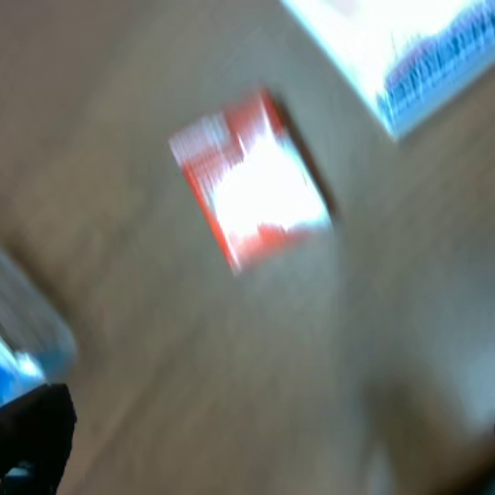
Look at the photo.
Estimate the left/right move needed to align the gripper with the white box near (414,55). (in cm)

7.0 cm to the right.

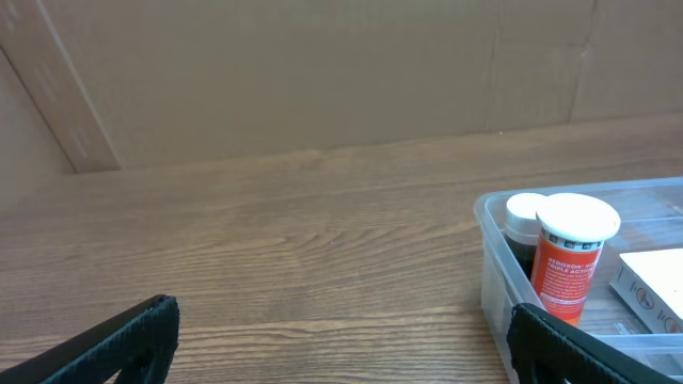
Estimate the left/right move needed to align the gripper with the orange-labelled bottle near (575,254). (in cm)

11.0 cm to the right.

